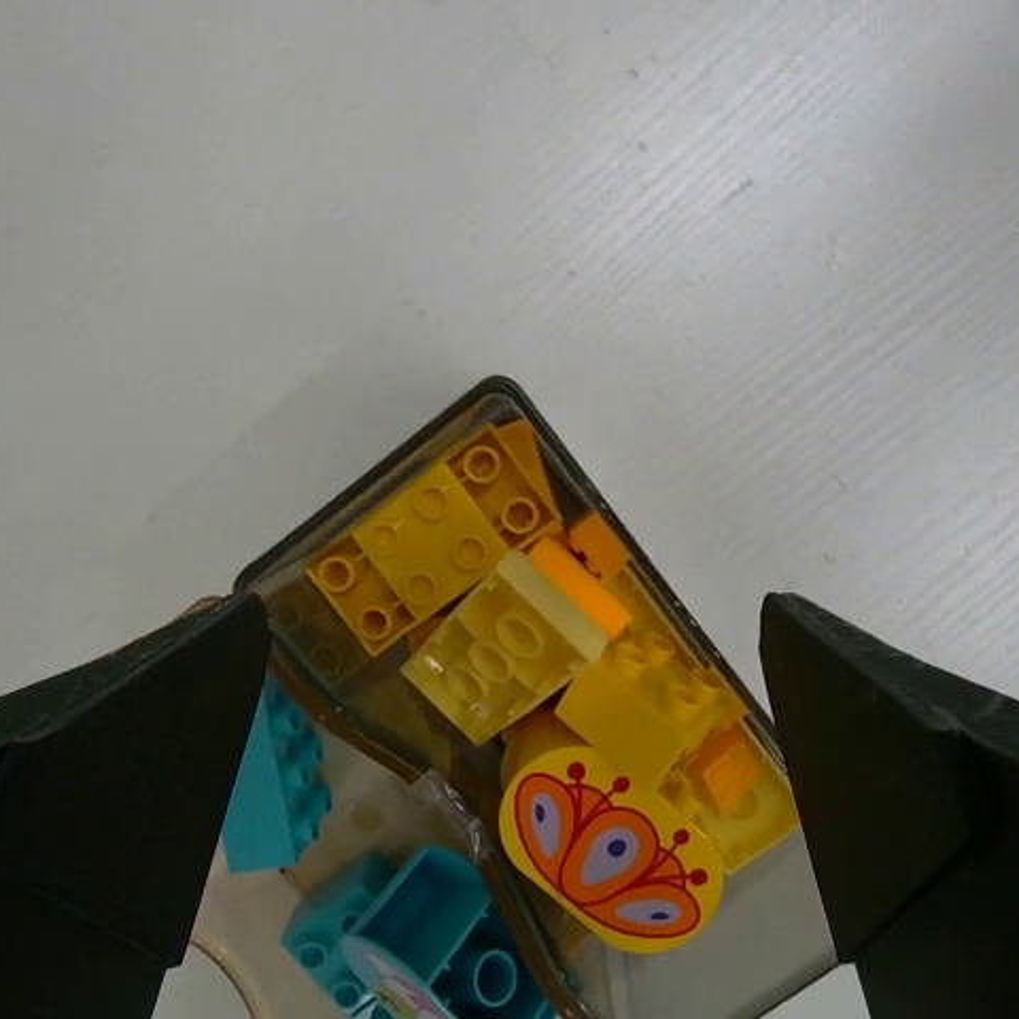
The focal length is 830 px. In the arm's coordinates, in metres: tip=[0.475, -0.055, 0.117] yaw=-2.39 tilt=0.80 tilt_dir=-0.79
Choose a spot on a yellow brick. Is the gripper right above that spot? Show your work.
Yellow brick: pixel (512, 646)
Spot straight below the gripper: (520, 575)
Error right in the picture ~ -0.002 m
Error up in the picture ~ -0.018 m
Picture right, in the arm's axes = (cos(yaw), sin(yaw)) = (cos(-2.39), sin(-2.39)) = (-0.731, -0.683)
Picture up, in the arm's axes = (-sin(yaw), cos(yaw)) = (0.683, -0.731)
Move = error right * picture right + error up * picture up = -0.002 * (-0.731, -0.683) + (-0.018) * (0.683, -0.731) = (-0.011, 0.015) m
New position = tip + move = (0.475, -0.055) + (-0.011, 0.015) = (0.464, -0.040) m
Distance to move = sqrt((-0.011)**2 + 0.015**2) = 0.019 m
Lined up (within 0.02 m)? 0.019 < 0.02, so yes
